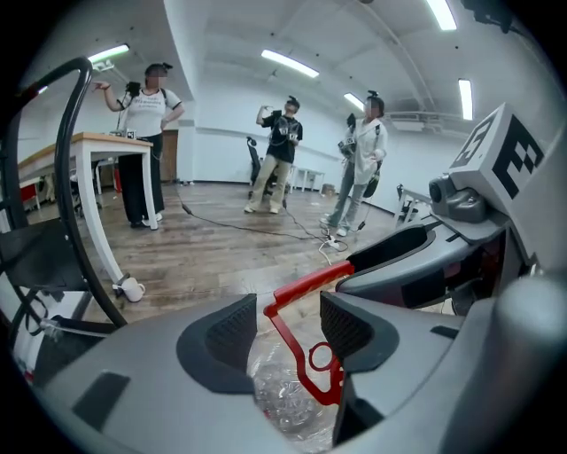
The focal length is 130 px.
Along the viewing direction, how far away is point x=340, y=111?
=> Its depth is about 12 feet.
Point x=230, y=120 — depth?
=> The depth is 9 feet.
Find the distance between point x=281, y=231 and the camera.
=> Point x=281, y=231 sits about 4 feet away.
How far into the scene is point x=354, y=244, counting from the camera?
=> Point x=354, y=244 sits about 5 feet away.
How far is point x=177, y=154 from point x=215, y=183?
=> Looks like 4 feet.
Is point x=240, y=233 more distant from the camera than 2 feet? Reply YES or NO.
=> YES.
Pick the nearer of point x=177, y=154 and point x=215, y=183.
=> Point x=177, y=154 is in front.
